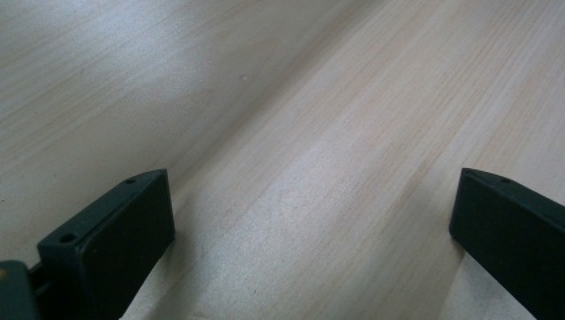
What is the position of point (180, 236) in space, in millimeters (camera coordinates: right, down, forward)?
(-34, 25, 95)

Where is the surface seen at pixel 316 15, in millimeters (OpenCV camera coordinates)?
(20, -85, 170)

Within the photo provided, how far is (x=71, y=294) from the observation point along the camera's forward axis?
0.061m

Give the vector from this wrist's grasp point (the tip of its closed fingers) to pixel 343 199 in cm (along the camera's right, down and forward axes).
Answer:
(1.6, 0.9, 1.0)

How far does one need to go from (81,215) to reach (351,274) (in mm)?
92

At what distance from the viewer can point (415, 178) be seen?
0.416 ft

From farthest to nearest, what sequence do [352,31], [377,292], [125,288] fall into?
[352,31] > [377,292] > [125,288]

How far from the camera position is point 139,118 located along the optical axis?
0.460 ft

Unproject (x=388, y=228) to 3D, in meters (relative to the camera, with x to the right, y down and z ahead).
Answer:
(0.043, 0.028, 0.119)

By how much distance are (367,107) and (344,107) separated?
0.036ft

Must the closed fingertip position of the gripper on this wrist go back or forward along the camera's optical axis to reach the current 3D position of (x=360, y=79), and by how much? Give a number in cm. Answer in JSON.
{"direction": "forward", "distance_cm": 3.6}

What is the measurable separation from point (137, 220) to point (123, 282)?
0.052ft

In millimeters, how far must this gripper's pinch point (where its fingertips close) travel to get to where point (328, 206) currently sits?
18

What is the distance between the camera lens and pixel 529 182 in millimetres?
127

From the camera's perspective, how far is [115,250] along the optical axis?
2.78 inches

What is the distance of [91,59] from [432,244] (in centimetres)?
18.9

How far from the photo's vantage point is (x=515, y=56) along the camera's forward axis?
0.509 ft

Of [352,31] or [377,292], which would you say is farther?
[352,31]

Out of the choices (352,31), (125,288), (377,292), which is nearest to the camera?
(125,288)

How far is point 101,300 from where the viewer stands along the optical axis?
66mm

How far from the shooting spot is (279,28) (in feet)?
0.542

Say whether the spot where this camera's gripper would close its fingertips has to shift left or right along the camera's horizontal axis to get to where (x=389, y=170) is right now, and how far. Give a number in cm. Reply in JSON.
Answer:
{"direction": "right", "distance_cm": 3.8}

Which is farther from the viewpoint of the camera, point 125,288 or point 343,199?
point 343,199

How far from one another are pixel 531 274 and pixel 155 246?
0.332 feet

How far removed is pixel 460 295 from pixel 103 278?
11.9 centimetres

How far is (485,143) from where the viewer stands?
0.438 feet
